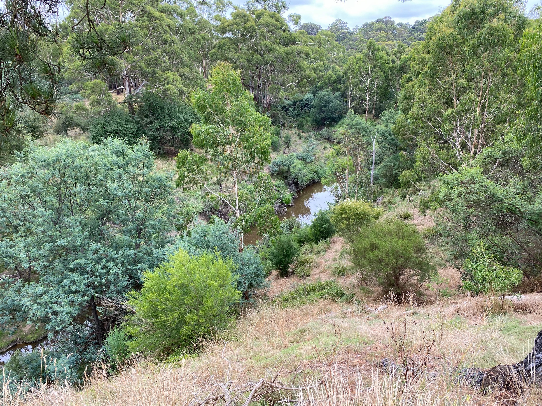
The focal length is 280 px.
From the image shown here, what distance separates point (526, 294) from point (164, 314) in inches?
286

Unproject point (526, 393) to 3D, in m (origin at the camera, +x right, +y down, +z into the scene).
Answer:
(1.90, 1.42, 2.07)

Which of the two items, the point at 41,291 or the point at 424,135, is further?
the point at 424,135

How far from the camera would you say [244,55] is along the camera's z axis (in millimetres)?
26219

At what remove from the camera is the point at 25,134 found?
2992mm

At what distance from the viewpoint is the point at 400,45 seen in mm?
34531

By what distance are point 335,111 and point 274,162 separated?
15.8m

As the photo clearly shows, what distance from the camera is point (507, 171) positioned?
24.1 feet

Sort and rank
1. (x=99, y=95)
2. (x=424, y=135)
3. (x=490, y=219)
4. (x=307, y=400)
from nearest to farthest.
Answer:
(x=307, y=400) < (x=490, y=219) < (x=424, y=135) < (x=99, y=95)

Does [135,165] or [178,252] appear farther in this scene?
[135,165]

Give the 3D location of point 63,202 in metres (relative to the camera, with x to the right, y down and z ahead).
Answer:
(-6.10, -0.02, 8.19)

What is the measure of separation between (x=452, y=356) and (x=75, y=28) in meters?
5.53

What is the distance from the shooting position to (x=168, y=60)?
20828 millimetres

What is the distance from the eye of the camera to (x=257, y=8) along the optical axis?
27016 millimetres

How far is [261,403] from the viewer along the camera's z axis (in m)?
2.67

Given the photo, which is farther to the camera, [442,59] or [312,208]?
[312,208]

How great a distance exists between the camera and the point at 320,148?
31.2m

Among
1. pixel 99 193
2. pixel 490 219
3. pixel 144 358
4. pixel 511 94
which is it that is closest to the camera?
pixel 144 358

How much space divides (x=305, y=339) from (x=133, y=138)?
1986 centimetres

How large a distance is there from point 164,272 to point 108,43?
4.45 meters

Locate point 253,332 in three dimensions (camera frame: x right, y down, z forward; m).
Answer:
(-0.34, 2.53, 5.45)

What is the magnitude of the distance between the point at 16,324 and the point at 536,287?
14955 millimetres

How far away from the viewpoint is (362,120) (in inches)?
918
